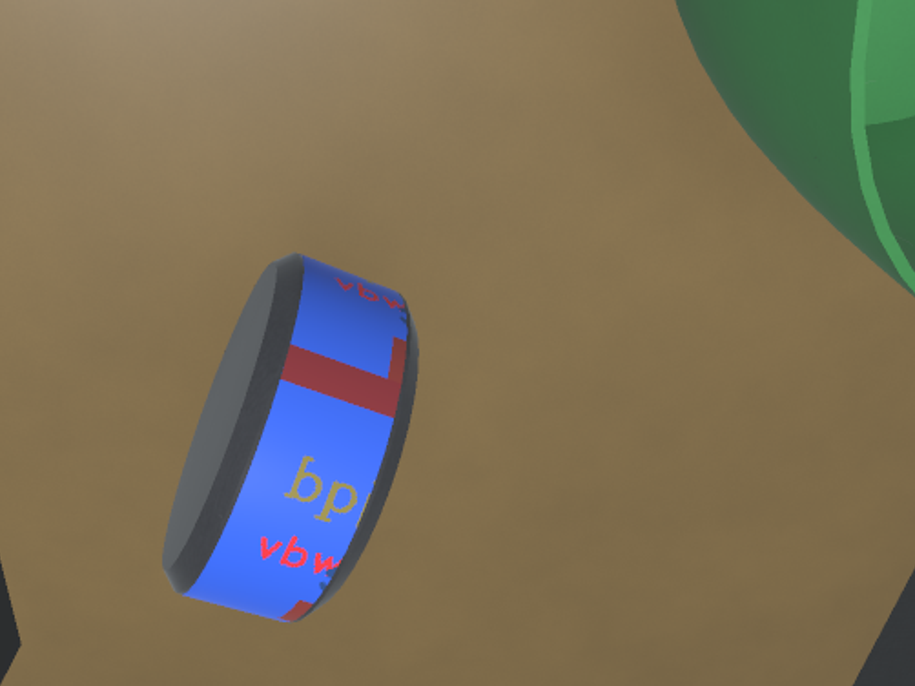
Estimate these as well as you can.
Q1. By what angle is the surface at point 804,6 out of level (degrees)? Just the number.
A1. 90

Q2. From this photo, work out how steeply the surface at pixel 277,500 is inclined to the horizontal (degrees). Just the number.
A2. 17

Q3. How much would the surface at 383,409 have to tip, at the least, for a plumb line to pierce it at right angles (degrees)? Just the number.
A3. 52

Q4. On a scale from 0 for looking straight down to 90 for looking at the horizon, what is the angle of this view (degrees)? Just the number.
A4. 33

